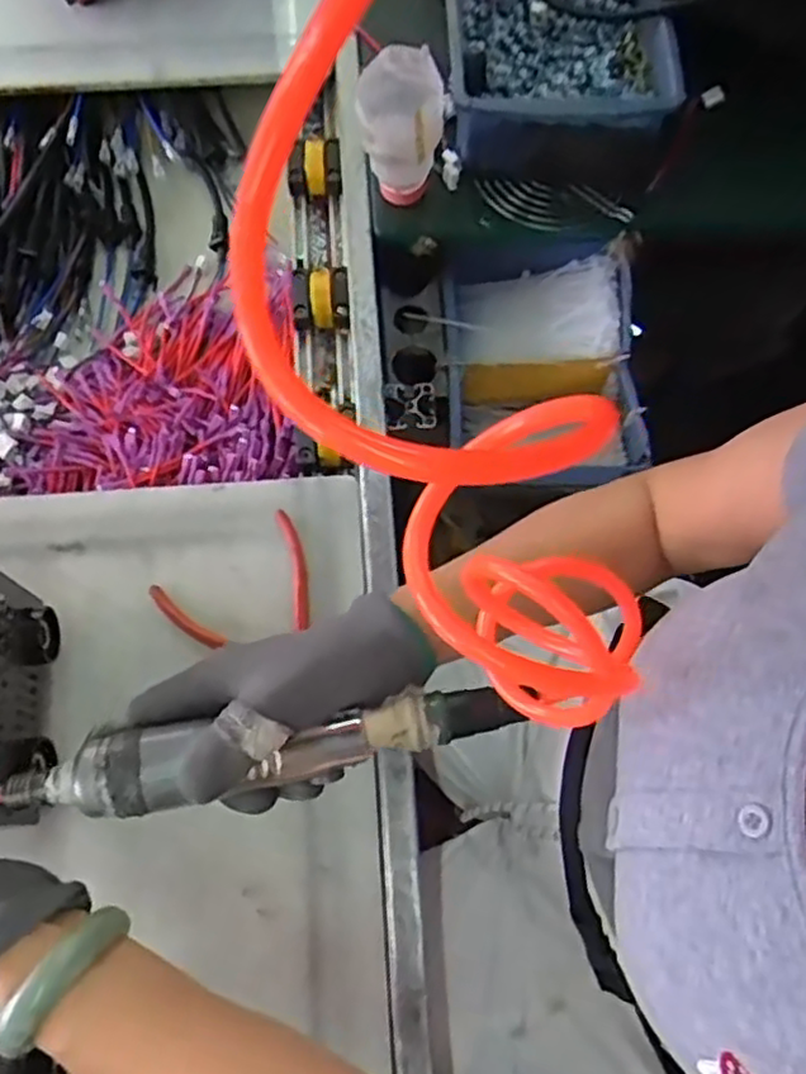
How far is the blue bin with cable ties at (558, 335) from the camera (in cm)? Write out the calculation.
Opposite edges: (608, 244), (608, 481)
True size ≈ 21.0 cm
Size in the image = 481 - 244 = 237 px
Focal length ≈ 760 px
Depth = focal length * true size / size in the image = 760 * 21.0 / 237 = 67.3 cm
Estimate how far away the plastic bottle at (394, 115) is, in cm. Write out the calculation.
Opposite edges: (399, 44), (399, 206)
True size ≈ 13.0 cm
Size in the image = 206 - 44 = 162 px
Depth = focal length * true size / size in the image = 760 * 13.0 / 162 = 61.0 cm
